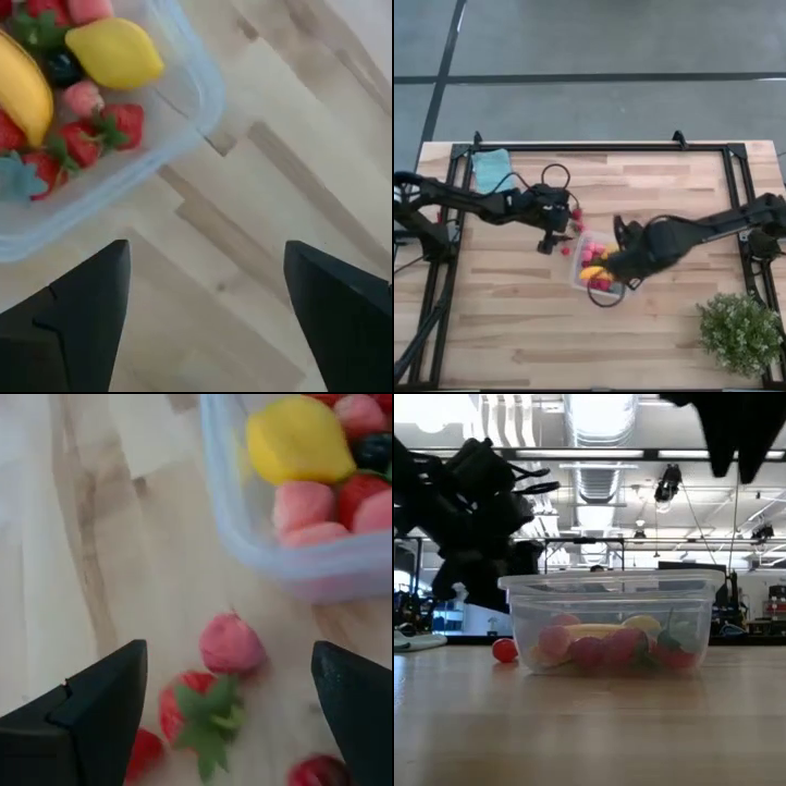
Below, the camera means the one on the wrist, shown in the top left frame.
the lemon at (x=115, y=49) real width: 4.6 centimeters
